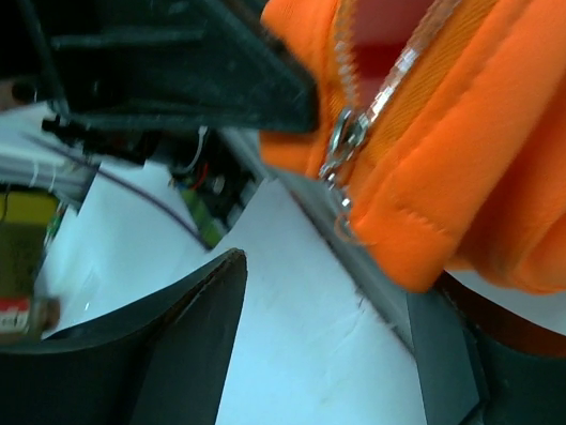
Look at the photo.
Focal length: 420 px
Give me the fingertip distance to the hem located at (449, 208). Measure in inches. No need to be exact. Approximately 3 inches.
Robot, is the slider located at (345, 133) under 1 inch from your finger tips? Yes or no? No.
